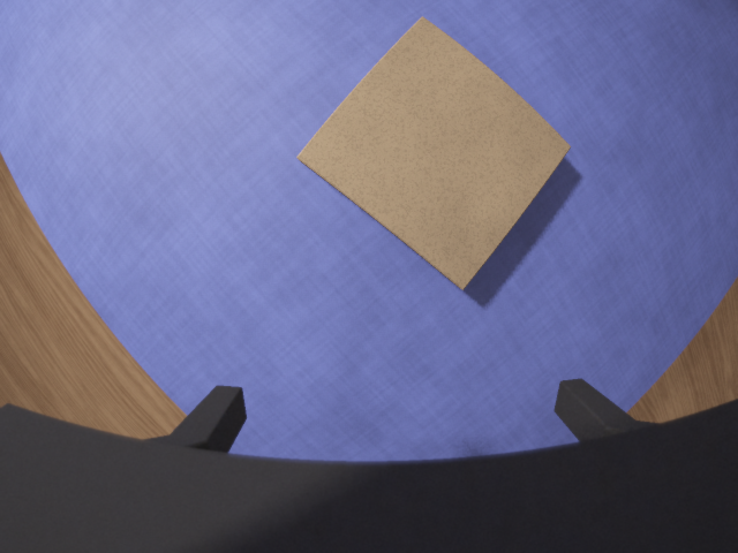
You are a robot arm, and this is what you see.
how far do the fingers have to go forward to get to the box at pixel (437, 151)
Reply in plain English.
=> Approximately 11.0 centimetres.
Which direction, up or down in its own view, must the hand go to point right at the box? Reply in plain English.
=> Move up in the image.
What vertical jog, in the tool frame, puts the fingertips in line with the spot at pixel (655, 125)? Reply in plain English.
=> Around 12.7 centimetres up, I think.
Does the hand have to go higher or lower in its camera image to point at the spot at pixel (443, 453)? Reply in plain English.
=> Down, in the camera frame.
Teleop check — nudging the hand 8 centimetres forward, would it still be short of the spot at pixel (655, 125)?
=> yes
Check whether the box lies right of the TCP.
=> yes
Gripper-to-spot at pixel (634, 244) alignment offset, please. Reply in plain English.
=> I'd say 18.9 centimetres to the right and 3.1 centimetres up.
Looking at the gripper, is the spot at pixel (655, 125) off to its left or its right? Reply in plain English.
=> Easy: right.
